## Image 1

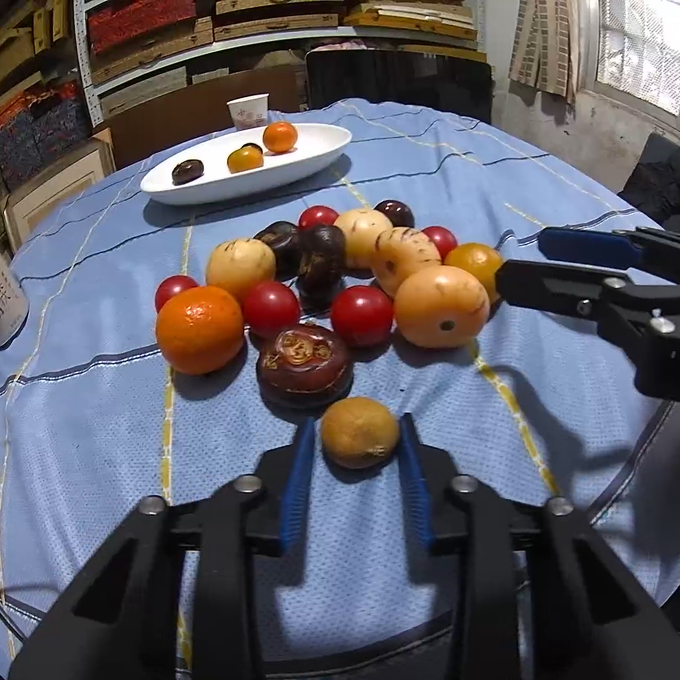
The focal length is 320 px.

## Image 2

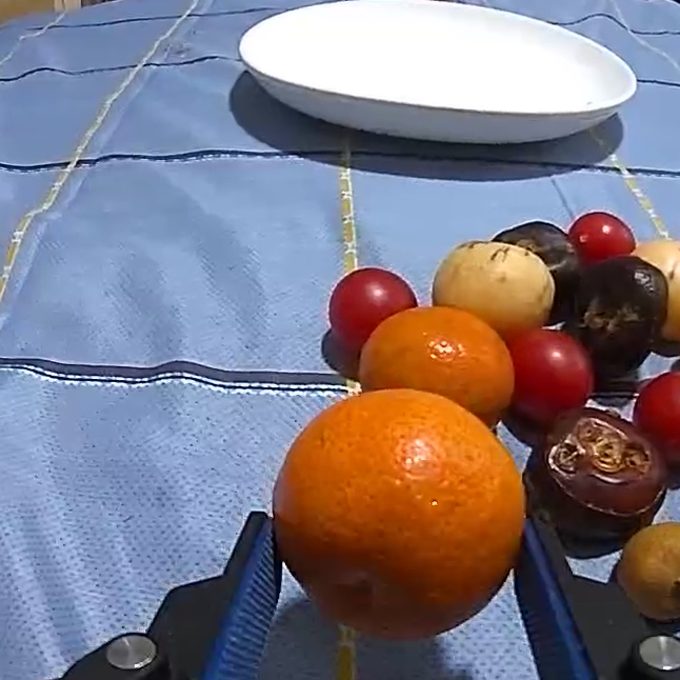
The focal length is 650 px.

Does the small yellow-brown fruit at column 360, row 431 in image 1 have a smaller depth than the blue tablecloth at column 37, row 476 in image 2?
yes

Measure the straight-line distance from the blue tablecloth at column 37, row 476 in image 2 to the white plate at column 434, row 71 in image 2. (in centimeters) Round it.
~37 centimetres

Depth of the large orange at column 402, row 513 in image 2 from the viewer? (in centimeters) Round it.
~10 centimetres

